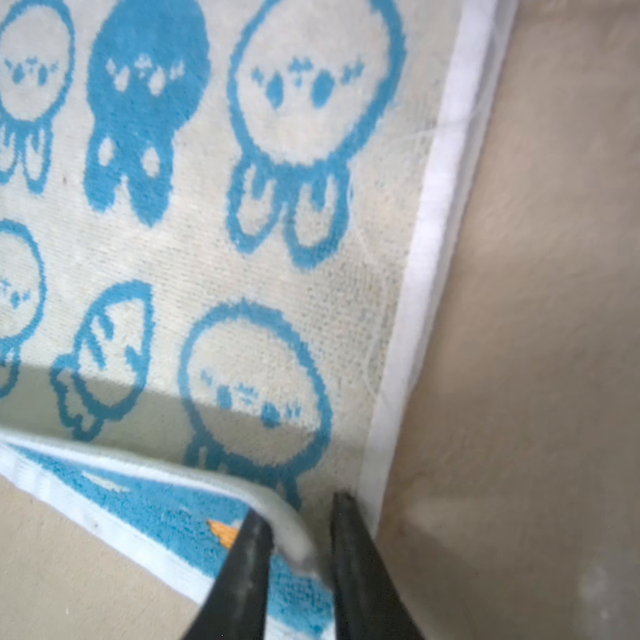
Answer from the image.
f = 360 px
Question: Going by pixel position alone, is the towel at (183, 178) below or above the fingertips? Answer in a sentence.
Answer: The towel at (183, 178) appears above the fingertips in the camera image.

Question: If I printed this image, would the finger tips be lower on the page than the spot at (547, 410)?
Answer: Yes.

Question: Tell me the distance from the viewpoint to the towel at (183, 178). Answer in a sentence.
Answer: It's about 11 cm away.

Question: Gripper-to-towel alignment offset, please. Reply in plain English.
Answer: 3 cm to the left and 7 cm up, then it's aligned.

